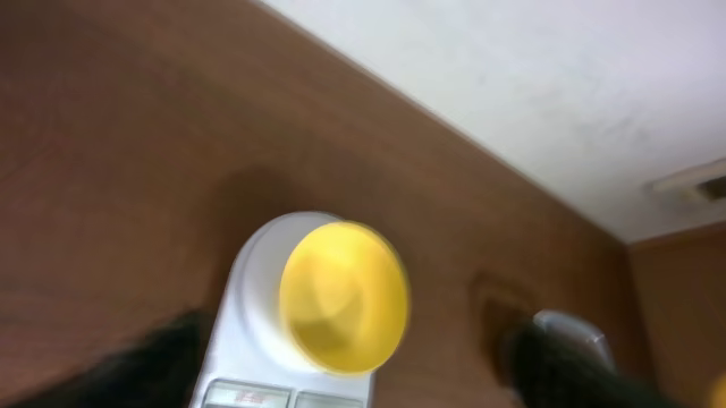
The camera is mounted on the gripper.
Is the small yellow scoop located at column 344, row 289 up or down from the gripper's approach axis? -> Down.
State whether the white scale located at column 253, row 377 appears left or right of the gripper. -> Left.
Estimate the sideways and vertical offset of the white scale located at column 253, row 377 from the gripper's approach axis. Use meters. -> Left by 0.086 meters, down by 0.178 meters.
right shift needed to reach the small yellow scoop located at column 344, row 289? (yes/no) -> No.
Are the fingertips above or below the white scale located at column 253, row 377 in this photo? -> Above.
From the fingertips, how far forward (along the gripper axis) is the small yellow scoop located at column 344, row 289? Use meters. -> 0.201 meters.
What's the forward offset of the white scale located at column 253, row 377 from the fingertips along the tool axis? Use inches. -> 5.1 inches.
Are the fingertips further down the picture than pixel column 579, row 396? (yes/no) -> No.
